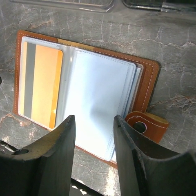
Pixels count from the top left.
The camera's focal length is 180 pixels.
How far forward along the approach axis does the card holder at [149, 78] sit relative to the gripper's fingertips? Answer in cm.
2.0 centimeters.
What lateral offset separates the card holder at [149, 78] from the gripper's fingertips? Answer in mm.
44 millimeters right.
